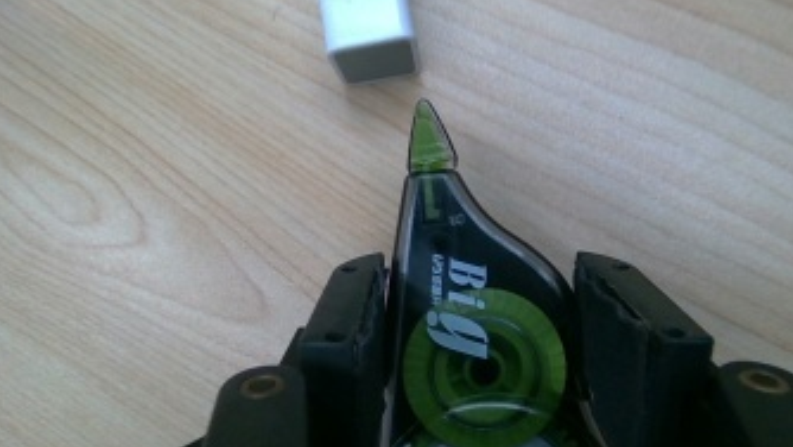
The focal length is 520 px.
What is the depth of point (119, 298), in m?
0.127
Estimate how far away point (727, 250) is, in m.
0.121
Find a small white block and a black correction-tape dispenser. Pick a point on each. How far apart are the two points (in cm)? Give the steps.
Small white block: pixel (366, 17), depth ≈ 11.0 cm
Black correction-tape dispenser: pixel (473, 364), depth ≈ 8.2 cm
Offset across the image ≈ 7.1 cm
Depth offset = 11.0 − 8.2 = 2.8 cm
Distance = √(offset across the image² + depth offset²) = √(7.1² + 2.8²) = 7.6 cm
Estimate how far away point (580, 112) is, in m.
0.126
